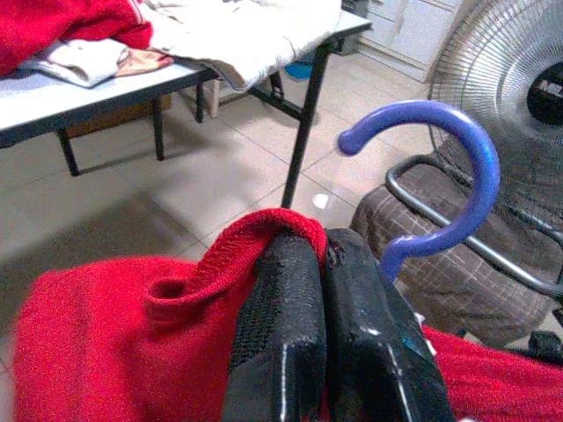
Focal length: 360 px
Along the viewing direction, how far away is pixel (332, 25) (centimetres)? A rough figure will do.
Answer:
60 cm
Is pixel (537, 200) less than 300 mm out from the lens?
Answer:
No
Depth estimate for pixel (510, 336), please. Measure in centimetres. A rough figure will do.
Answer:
69 cm
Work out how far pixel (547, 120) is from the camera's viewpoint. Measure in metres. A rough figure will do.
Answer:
0.63 m
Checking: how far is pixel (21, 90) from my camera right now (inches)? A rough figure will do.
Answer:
13 in
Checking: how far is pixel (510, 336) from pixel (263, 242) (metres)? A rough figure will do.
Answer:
0.79 m
